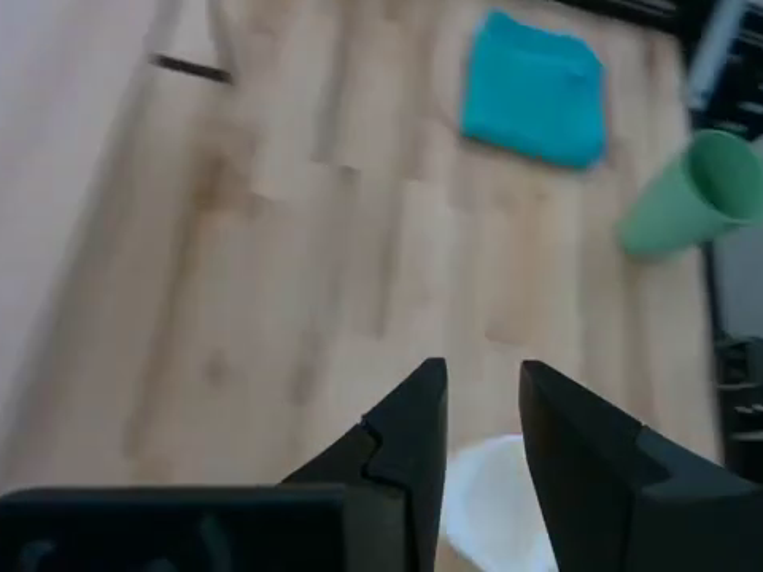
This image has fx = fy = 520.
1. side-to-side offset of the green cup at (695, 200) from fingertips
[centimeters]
22.2 centimetres to the right.
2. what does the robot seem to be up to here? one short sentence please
it seems to be moving its open gripper over a white round object on a wooden table, maybe to pick it up.
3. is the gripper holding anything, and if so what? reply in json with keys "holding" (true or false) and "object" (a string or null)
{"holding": false, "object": null}
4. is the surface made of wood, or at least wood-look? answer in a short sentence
yes, it has a light wood-plank look.
